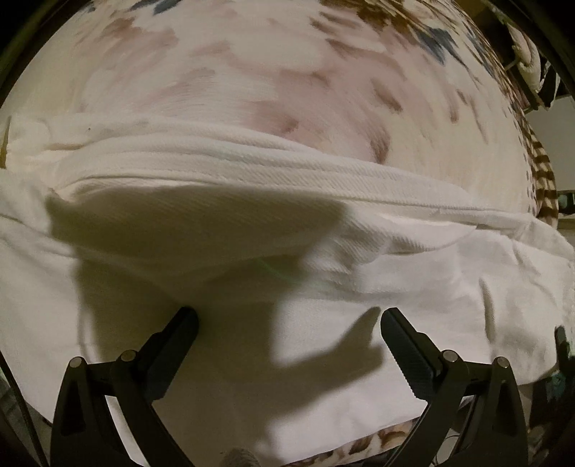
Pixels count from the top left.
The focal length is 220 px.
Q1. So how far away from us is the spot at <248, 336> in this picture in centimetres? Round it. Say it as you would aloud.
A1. Eleven centimetres

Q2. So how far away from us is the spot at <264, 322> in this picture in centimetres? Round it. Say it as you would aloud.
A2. Eleven centimetres

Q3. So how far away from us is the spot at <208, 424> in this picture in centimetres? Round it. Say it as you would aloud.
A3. Ten centimetres

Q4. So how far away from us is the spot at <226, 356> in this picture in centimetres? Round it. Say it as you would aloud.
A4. Eleven centimetres

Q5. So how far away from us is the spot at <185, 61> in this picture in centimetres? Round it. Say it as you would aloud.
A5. Ten centimetres

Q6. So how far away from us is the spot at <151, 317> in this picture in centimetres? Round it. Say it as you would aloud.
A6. Ten centimetres

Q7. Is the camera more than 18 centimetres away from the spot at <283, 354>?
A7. No

